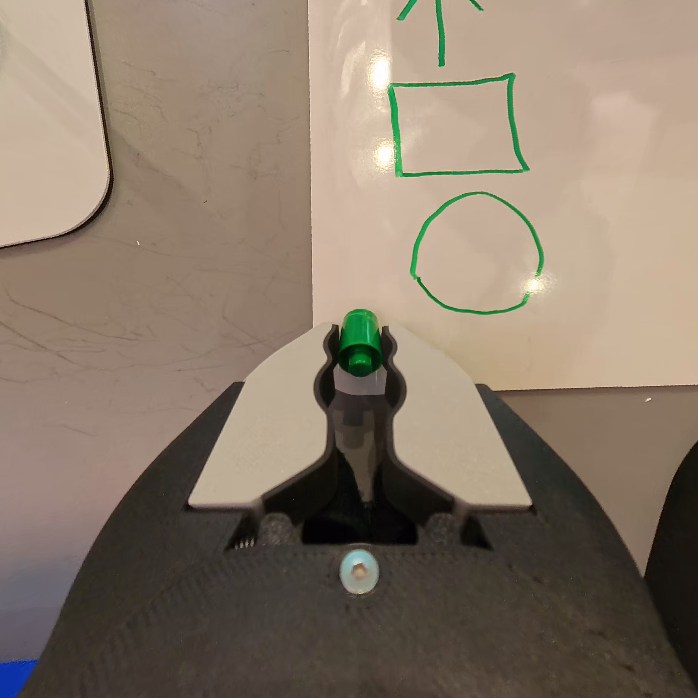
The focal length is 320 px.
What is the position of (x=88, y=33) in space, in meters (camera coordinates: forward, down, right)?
(0.172, -0.163, -0.134)

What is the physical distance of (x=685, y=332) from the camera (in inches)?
5.68

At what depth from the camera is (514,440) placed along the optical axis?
74 mm

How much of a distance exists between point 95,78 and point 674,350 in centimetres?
31.4

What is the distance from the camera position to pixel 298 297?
5.98 inches

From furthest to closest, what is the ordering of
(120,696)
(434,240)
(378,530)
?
(434,240)
(378,530)
(120,696)

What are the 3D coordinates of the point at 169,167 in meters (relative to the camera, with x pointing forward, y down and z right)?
(0.163, -0.090, -0.088)

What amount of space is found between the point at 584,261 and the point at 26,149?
27.6 centimetres

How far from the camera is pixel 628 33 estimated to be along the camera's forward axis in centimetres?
16.9

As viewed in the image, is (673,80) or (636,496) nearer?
(636,496)

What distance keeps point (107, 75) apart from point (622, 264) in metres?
0.277

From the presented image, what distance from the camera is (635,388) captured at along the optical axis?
5.56 inches

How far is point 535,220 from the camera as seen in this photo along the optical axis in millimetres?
155

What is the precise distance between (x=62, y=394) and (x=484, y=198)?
0.217 meters

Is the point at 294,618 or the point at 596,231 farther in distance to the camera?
the point at 596,231

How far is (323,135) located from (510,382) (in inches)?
6.03

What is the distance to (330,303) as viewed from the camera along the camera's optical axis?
0.494ft

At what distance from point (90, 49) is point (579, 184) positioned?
0.259m

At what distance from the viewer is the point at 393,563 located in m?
0.049

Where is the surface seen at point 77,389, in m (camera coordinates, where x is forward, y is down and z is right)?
(0.147, 0.018, -0.121)

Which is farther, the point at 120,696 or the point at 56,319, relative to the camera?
the point at 56,319

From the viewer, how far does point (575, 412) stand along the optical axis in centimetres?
14.0

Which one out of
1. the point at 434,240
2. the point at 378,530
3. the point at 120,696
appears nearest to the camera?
the point at 120,696
